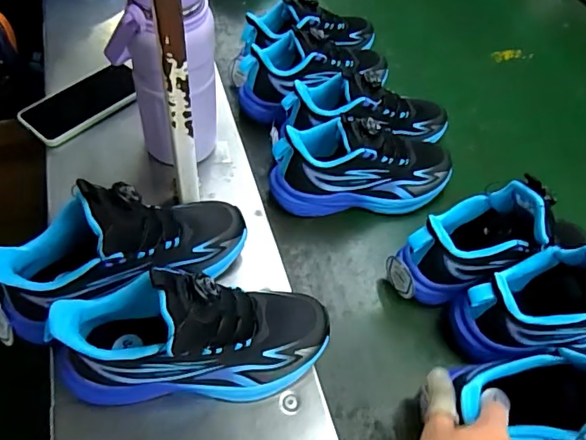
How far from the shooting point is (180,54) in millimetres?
396

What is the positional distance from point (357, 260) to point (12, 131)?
0.727 m

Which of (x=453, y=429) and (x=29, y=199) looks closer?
(x=453, y=429)

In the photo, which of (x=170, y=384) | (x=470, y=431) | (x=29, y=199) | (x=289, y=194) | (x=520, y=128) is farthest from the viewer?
(x=29, y=199)

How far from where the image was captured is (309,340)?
454 mm

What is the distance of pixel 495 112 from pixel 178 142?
0.535m

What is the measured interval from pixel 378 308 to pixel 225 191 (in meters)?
0.229

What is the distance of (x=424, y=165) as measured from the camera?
0.618 m

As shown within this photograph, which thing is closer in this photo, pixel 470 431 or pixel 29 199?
pixel 470 431

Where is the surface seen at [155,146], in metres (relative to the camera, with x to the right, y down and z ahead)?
(-0.167, -0.090, 0.604)

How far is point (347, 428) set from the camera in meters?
0.479

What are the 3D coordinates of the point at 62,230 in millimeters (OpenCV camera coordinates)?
(-210, 9, 457)

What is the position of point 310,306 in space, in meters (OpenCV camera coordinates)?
(0.016, 0.080, 0.469)

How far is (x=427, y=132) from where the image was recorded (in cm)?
67.4

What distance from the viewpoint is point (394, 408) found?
488 millimetres

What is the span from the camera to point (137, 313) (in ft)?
1.500

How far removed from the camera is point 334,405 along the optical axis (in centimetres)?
48.8

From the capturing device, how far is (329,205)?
60.6cm

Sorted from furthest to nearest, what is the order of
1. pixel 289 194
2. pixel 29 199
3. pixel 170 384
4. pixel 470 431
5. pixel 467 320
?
pixel 29 199
pixel 289 194
pixel 467 320
pixel 170 384
pixel 470 431

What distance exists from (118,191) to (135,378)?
0.155 meters

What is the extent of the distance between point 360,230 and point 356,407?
0.228m

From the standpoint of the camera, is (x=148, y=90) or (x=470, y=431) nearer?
(x=470, y=431)

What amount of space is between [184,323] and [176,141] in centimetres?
19.0
